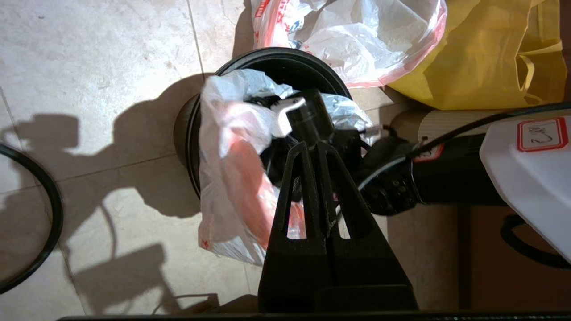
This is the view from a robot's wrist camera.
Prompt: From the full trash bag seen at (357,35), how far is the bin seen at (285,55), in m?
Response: 0.184 m.

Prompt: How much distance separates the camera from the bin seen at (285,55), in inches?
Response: 14.6 in.

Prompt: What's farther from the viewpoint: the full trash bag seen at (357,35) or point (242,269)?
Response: Point (242,269).

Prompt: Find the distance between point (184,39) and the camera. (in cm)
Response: 54.4 cm.

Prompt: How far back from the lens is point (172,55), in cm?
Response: 53.8 cm.

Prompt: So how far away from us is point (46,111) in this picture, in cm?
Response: 45.7 cm.

